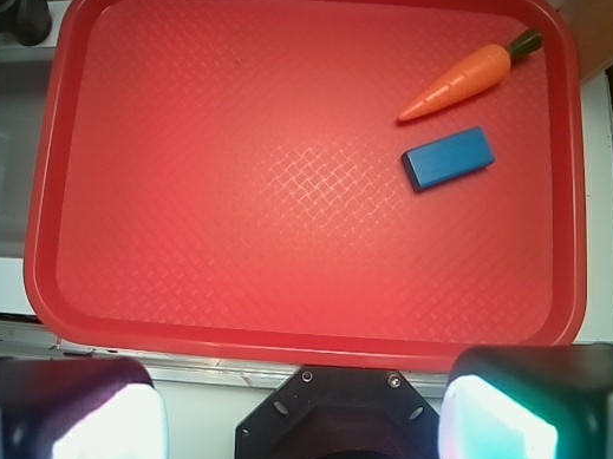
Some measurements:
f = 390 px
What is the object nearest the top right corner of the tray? An orange toy carrot
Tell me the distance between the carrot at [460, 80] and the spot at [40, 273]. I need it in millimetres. distance from the carrot at [460, 80] to the spot at [40, 273] is roughly 346 mm
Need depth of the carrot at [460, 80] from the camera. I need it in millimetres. The camera sees the carrot at [460, 80] at a depth of 294 mm.
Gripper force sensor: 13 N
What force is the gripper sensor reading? The gripper force sensor reads 13 N.
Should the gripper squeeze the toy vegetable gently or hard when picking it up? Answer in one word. Gently
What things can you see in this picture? I can see a red tray holding a carrot and a blue block, with parts of a black gripper at the bottom edge.
